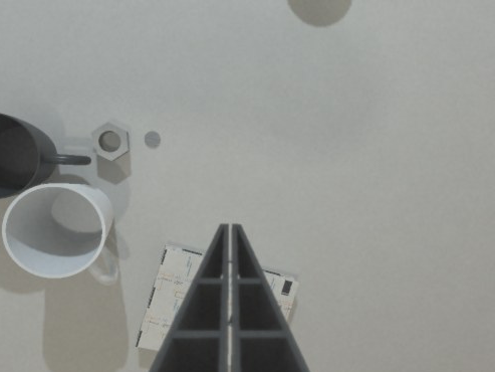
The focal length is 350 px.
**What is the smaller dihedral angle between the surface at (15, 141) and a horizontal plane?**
approx. 0°

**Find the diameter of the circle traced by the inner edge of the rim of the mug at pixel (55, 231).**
approx. 8.4 cm

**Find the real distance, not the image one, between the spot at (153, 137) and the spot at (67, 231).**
approx. 15.3 cm

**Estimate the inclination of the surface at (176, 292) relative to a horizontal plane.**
approx. 0°

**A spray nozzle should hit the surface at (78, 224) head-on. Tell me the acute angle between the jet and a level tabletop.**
approx. 90°

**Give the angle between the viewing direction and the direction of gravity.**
approx. 13°

